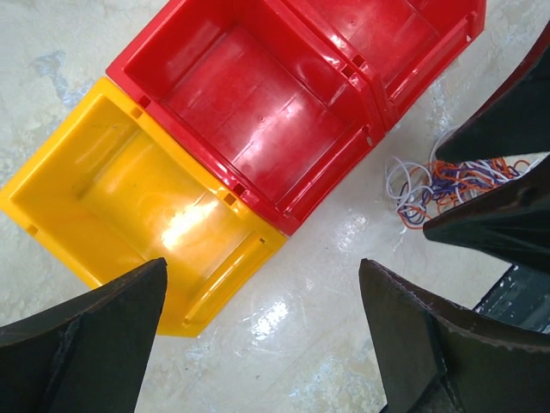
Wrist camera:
How much further along its pointing direction must the tool tip go to reach the level of the red plastic bin at pixel (266, 103), in cm? Answer: 19.7 cm
How much more forward travel do the fingers need to be level with the yellow plastic bin at pixel (112, 195), in cm? Answer: 13.5 cm
I need to line up with the yellow plastic bin at pixel (112, 195). How far sideways, in cm? Answer: left by 14.7 cm
